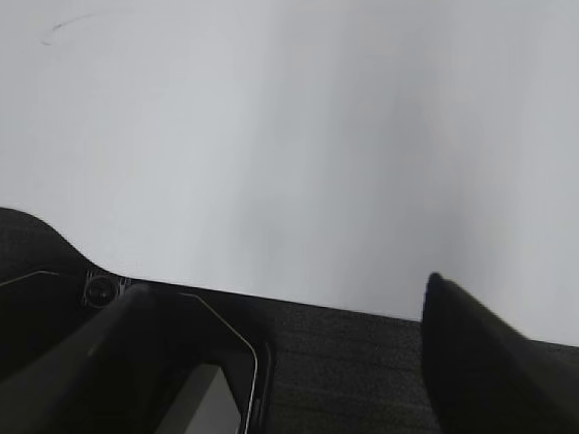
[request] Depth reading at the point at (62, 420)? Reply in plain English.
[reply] 73 millimetres, roughly.
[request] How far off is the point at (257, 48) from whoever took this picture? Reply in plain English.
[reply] Around 261 millimetres.
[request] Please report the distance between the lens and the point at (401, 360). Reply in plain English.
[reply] Roughly 988 millimetres from the viewpoint.
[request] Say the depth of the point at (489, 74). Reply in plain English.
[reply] Approximately 258 millimetres.
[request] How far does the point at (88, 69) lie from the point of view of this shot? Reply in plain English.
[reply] It's roughly 262 millimetres from the lens.
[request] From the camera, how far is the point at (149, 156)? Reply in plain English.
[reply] Around 260 millimetres.
